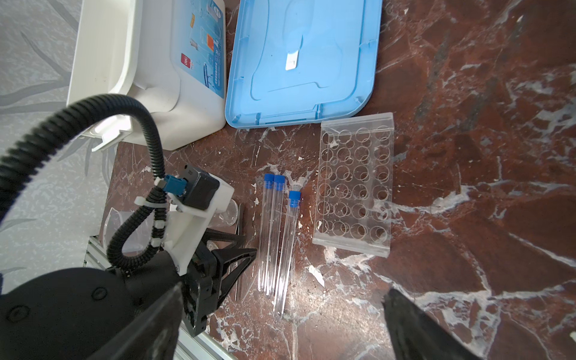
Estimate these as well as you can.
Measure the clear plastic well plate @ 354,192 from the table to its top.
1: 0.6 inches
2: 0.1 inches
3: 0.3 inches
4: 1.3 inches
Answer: 4
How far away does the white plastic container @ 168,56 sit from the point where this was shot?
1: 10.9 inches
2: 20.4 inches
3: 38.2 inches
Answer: 1
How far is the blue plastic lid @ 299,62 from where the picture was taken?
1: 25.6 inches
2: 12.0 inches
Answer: 2
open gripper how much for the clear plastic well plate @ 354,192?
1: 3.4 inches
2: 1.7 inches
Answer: 1
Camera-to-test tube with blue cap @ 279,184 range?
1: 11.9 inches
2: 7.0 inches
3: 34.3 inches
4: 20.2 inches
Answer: 1
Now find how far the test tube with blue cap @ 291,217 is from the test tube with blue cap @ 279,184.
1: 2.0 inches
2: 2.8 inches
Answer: 1
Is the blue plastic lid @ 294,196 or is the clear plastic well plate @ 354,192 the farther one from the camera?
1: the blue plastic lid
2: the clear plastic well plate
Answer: 1
